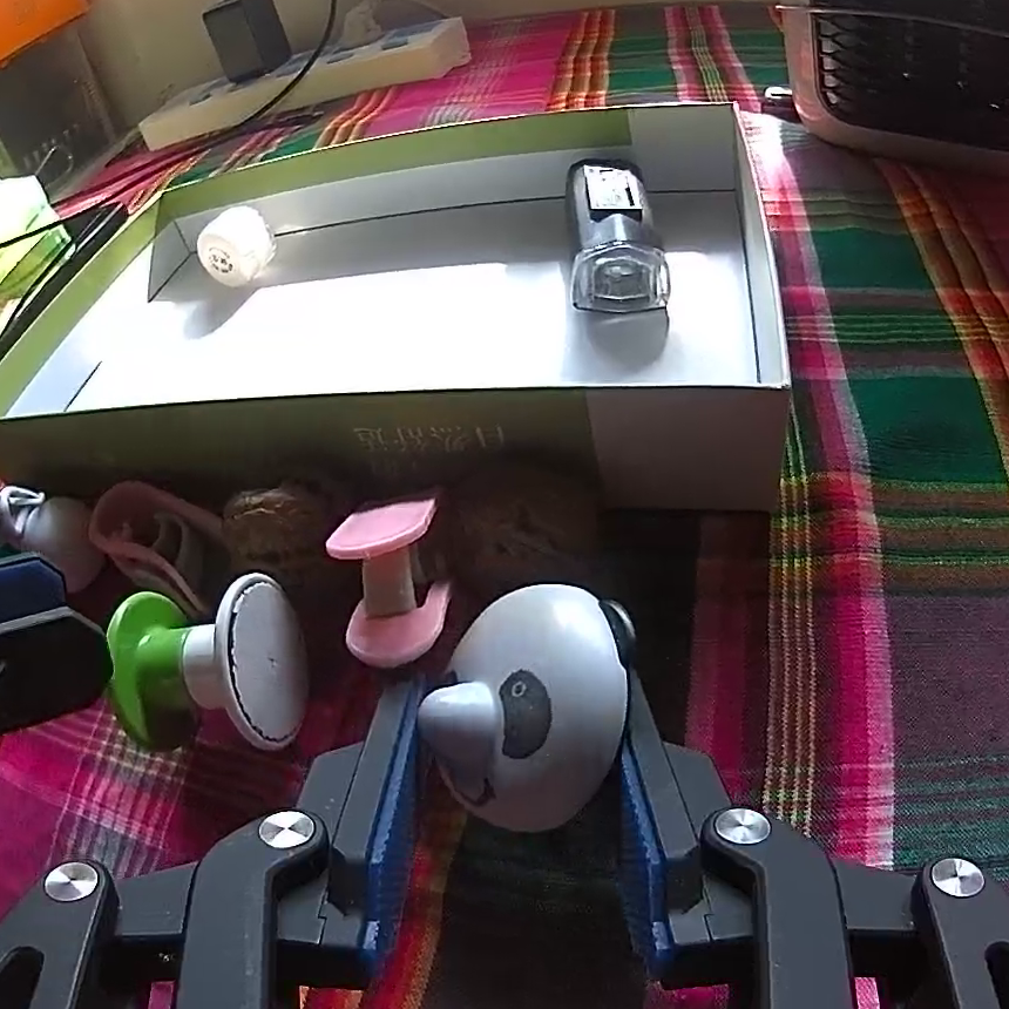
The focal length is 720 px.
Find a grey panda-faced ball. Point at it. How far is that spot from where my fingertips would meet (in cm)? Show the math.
Where the fingertips would meet: at (509, 706), depth ~ 12.9 cm
Grey panda-faced ball: at (525, 725), depth ~ 10.0 cm
Forward = object depth - fingertip depth = 10.0 - 12.9 = -2.9 cm
Right of the fingertips ~ 0.2 cm
Down from the fingertips ~ -0.5 cm
Straight-line distance = sqrt(forward**2 + right**2 + down**2) = sqrt((-2.9)**2 + 0.2**2 + (-0.5)**2) = 2.9 cm
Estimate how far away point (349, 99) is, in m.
0.409
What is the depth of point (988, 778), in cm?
10.2
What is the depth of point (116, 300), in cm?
25.5
